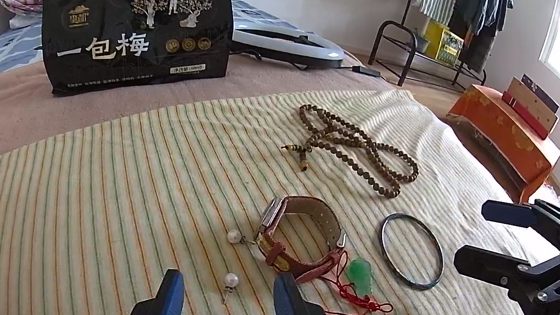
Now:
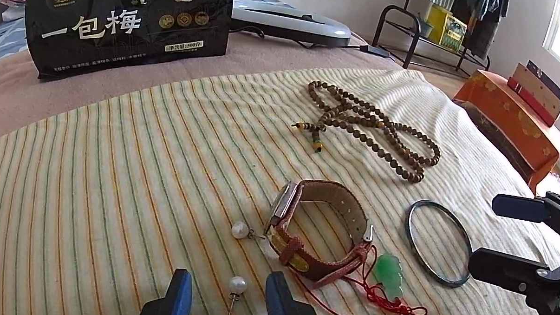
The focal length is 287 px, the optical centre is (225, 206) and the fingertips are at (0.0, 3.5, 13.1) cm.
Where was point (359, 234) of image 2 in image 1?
[334, 242]
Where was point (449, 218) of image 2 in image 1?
[422, 229]
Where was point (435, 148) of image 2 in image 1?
[414, 166]
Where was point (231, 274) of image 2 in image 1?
[226, 272]
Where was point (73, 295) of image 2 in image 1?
[95, 288]
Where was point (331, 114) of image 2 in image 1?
[318, 136]
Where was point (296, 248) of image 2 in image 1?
[279, 251]
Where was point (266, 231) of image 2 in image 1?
[256, 237]
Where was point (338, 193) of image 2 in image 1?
[318, 207]
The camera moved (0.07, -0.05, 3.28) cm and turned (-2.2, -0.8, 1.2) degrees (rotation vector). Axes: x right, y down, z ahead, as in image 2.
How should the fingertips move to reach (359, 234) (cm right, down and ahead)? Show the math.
Match in image 1: (334, 242)
Lens distortion: too large to triangulate
Estimated depth: about 14.6 cm
Right of the camera: about 7.4 cm
Down from the camera: about 1.6 cm
From the fingertips = (right, down, depth) - fingertips = (7.4, 1.6, 14.6) - (0.0, 3.5, 13.1) = (7.4, -1.9, 1.5) cm
Between the fingers? no
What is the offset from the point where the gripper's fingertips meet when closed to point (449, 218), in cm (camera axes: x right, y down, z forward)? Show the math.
Match in image 1: (422, 229)
Lens distortion: too large to triangulate
Estimated depth: about 17.6 cm
Right of the camera: about 17.7 cm
Down from the camera: about 0.9 cm
From the fingertips = (right, down, depth) - fingertips = (17.7, 0.9, 17.6) - (0.0, 3.5, 13.1) = (17.7, -2.6, 4.5) cm
Between the fingers? no
